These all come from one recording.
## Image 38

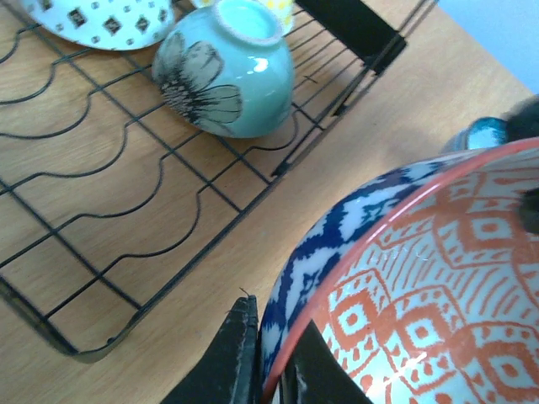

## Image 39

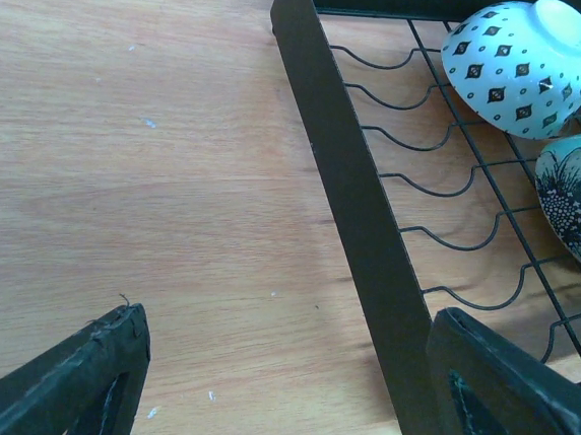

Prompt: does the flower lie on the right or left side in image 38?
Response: left

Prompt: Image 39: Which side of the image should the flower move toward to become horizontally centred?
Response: left

